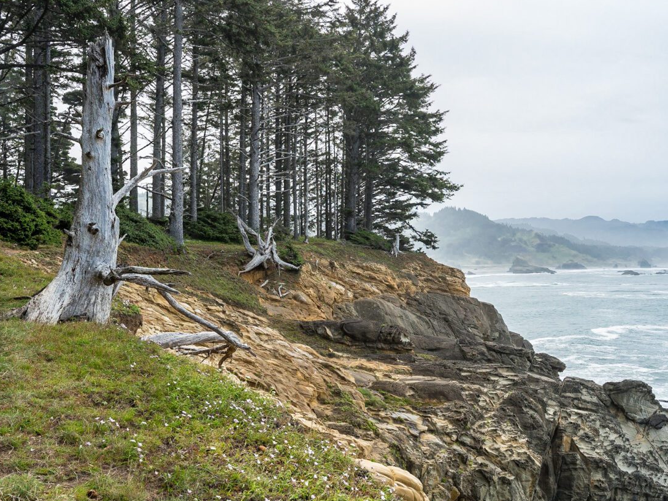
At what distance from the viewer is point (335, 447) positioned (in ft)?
23.0

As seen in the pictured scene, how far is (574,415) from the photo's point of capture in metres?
14.0

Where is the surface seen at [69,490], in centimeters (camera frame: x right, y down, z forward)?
(-233, 211, 443)

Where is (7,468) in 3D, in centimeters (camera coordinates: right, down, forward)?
(-296, 197, 457)

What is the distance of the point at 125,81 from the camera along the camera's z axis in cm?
832

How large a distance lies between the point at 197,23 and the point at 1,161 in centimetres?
2377

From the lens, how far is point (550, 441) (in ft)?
43.1

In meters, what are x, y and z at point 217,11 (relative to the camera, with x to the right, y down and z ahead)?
(-4.79, -9.84, 20.18)

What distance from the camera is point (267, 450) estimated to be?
5829 mm

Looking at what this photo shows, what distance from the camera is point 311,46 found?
25.3 meters

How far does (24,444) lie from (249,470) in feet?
7.25

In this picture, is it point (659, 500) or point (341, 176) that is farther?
point (341, 176)

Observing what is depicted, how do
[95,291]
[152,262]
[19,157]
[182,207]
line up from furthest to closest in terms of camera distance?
[19,157], [182,207], [152,262], [95,291]

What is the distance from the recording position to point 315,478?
5.49 metres

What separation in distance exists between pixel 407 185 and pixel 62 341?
32371 millimetres

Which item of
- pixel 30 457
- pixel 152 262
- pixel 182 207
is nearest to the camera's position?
pixel 30 457

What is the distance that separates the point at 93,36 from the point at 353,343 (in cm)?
1362

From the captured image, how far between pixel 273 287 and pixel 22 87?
15.9 meters

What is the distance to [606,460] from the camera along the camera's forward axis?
43.5 ft

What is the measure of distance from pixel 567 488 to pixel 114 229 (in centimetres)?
1268

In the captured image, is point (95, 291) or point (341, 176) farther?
point (341, 176)

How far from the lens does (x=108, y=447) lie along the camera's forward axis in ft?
16.8

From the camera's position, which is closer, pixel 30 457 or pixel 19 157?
pixel 30 457
